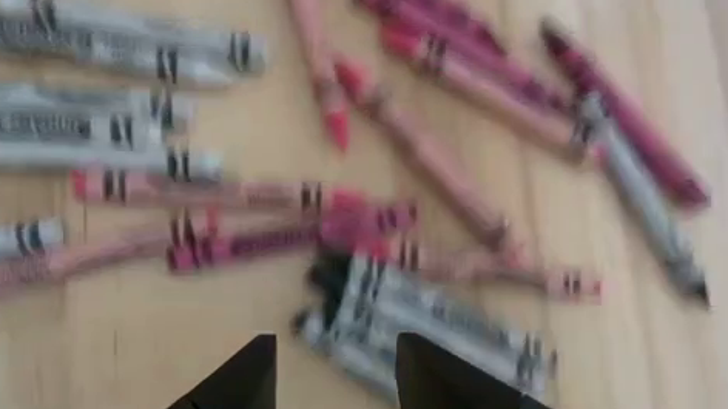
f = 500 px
Pushing the grey crayon at x=628, y=172 leftward: does that bring it nearer the image centre? yes
Would the pinkish-red crayon at x=673, y=172 be in the half of this photo touching the neighbouring image if the neighbour went on the left? no
To centre the grey crayon at x=628, y=172 in the photo, should the camera be panned left or right? right
